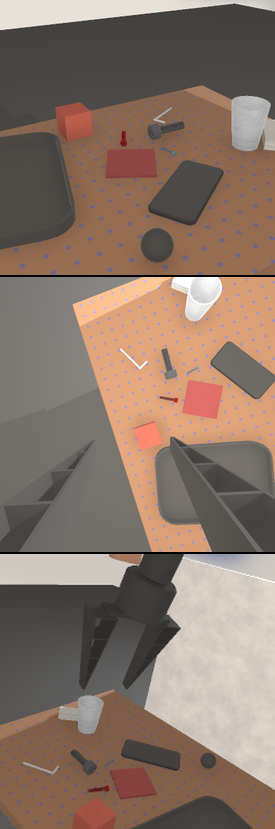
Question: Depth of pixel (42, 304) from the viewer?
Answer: Approx. 46.8 in

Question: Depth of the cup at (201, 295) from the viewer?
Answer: Approx. 16.6 in

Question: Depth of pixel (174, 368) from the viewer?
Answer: Approx. 18.0 in

